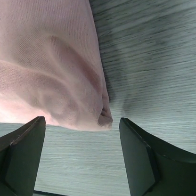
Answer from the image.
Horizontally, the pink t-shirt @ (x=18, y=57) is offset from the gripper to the left.
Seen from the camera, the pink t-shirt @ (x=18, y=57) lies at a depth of 0.110 m.
